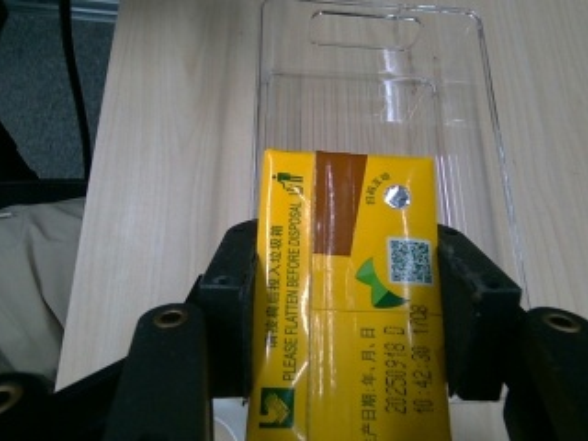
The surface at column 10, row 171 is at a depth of 53.2 cm.
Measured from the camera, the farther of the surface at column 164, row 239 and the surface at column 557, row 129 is the surface at column 557, row 129.
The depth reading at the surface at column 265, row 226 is 7.5 cm.
